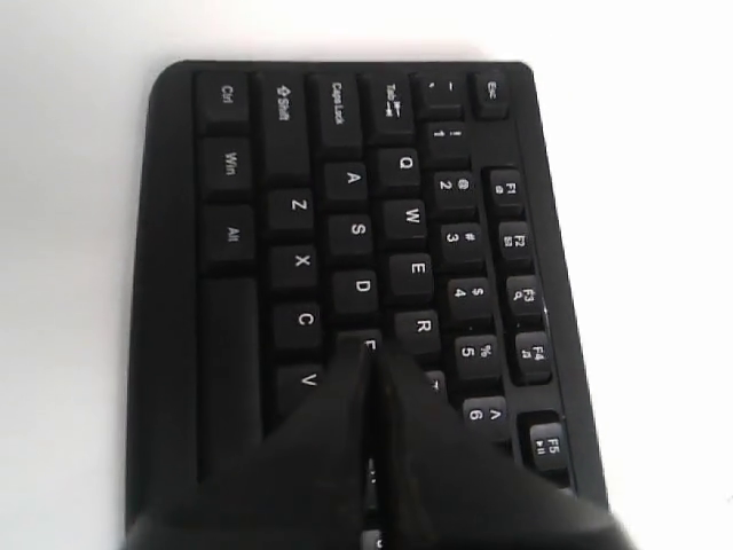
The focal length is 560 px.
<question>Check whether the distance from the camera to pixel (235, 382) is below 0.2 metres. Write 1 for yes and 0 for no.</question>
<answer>1</answer>
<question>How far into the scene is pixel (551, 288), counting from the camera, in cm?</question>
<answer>19.3</answer>
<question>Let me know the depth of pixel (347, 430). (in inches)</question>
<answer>3.1</answer>
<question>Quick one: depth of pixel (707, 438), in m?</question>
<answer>0.213</answer>
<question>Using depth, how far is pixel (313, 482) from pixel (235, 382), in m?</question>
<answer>0.112</answer>
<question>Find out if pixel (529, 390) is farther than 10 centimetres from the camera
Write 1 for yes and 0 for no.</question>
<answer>1</answer>
